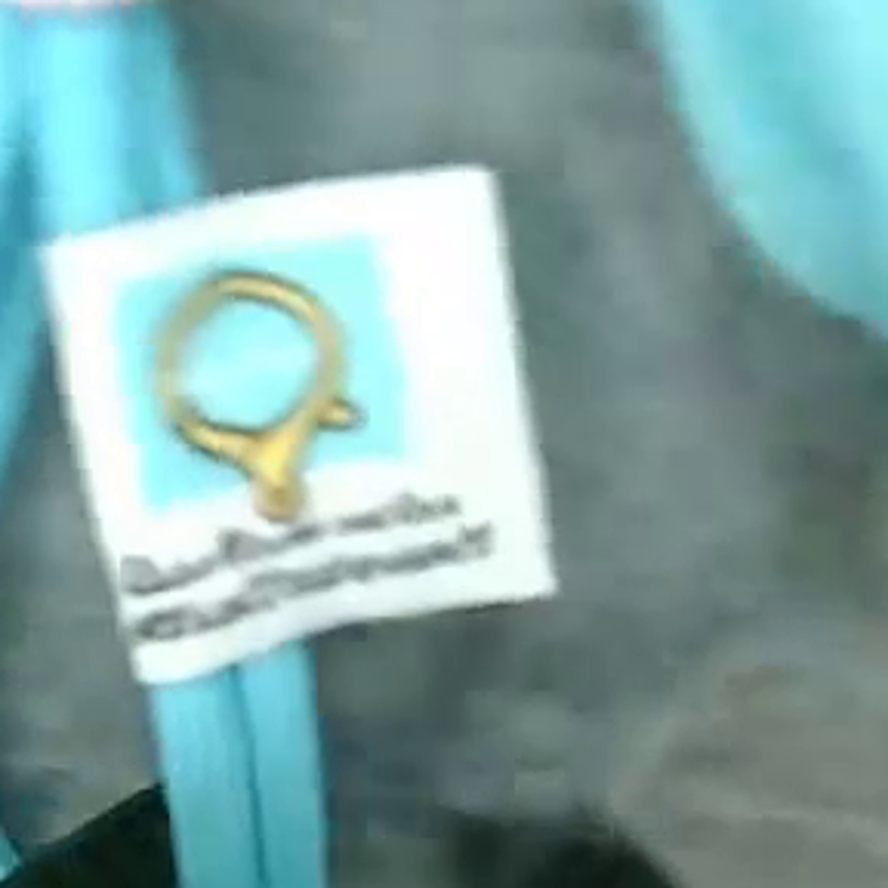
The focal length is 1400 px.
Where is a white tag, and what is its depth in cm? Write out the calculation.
Position in the image: (288, 362)
Edges: (256, 195), (354, 622)
Apparent span = sqrt((354 - 256)**2 + (622 - 195)**2) = 438 px
True span ~ 3.1 cm
Distance from the camera = focal length * true span / apparent span = 1400 * 3.1 / 438 = 9.9 cm
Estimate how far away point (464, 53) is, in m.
0.09
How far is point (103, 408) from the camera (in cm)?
9.5
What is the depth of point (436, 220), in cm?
9.3
